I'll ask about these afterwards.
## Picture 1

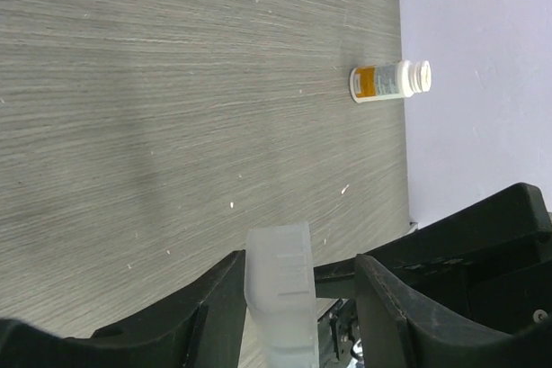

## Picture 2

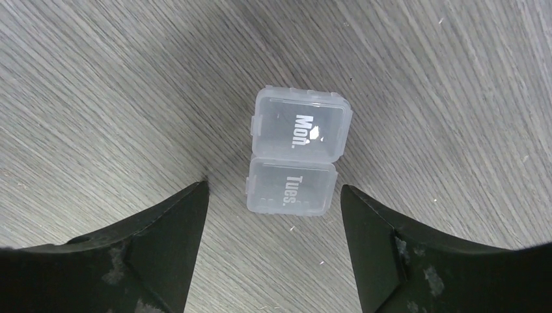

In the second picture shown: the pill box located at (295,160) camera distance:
12.6 centimeters.
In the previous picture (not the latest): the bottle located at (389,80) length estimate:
11.5 centimeters.
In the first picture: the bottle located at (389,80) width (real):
4.6 centimeters.
